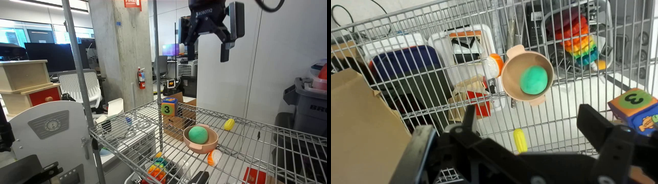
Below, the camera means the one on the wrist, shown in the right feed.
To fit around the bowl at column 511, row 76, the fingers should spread 12.5 centimeters.
